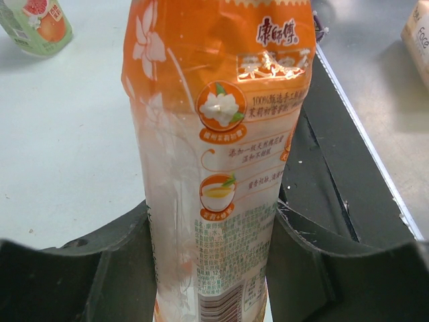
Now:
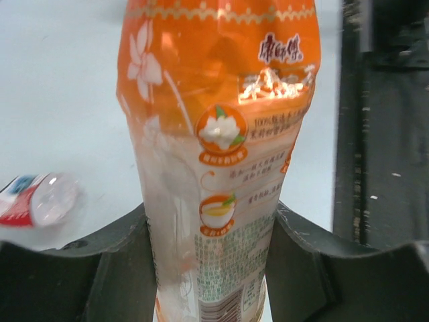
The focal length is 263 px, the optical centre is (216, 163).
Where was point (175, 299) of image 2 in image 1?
moved
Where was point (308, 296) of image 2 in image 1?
on the gripper
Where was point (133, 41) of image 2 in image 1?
moved
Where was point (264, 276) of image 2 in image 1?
moved
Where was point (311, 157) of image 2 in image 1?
hidden
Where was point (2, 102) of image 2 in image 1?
out of view
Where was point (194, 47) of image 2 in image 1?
moved
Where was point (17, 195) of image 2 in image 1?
out of view
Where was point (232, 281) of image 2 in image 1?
moved
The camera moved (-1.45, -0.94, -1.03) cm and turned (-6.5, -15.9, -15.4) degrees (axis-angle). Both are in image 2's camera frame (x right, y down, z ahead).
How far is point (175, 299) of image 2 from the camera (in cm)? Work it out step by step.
In image 1: it moved, so can't triangulate
Depth by eye ≈ 11.3 cm
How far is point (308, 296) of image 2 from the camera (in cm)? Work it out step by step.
In image 1: it moves with the camera, so can't triangulate
Depth by eye ≈ 6.8 cm
